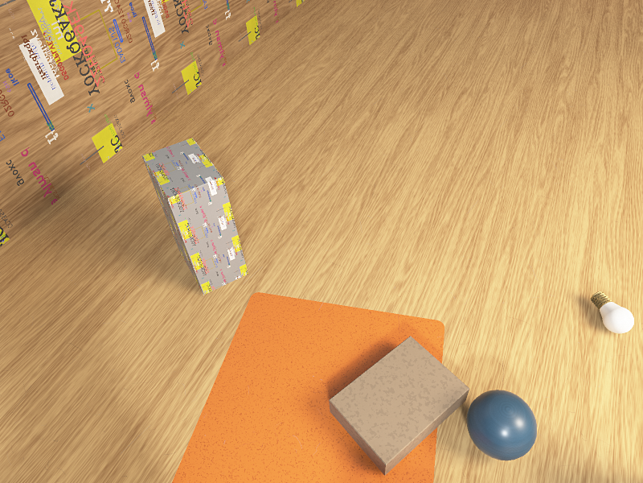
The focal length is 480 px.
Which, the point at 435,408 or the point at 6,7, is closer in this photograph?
the point at 435,408

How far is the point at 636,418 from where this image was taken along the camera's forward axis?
47.1cm

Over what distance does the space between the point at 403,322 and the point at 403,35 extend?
2.661 feet

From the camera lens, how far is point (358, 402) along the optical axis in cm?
47.0

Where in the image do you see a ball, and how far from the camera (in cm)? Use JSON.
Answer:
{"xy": [501, 425], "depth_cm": 41.7}

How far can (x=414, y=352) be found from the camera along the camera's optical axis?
19.86 inches

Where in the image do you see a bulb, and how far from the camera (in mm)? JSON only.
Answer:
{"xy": [612, 314], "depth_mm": 525}

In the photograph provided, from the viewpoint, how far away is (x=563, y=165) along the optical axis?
752mm

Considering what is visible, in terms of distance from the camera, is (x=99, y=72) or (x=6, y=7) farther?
(x=99, y=72)

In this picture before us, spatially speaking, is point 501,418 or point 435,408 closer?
point 501,418

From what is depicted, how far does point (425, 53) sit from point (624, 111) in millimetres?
412

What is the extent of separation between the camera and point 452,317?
566 millimetres

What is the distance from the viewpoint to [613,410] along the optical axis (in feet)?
1.567

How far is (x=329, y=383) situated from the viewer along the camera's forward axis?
1.693 ft

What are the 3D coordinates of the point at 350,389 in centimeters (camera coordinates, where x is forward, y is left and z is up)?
(48.0, -2.9, -14.8)

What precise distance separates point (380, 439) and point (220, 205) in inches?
11.62

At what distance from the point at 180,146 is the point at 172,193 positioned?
88 millimetres

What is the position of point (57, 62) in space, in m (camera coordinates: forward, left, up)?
(0.704, 0.388, 0.263)

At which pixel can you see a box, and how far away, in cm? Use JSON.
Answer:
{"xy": [398, 403], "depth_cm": 46.7}

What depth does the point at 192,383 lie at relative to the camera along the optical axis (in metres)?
0.526
